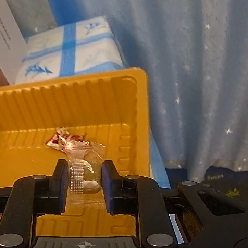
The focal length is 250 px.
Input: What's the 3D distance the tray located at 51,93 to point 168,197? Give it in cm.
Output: Roughly 25.3 centimetres
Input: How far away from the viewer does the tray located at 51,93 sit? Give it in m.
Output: Roughly 0.312 metres
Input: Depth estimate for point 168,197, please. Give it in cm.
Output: Roughly 9.1 centimetres
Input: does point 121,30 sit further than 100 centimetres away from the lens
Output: No
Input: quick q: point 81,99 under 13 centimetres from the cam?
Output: No
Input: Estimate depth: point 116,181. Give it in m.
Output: Roughly 0.105 metres
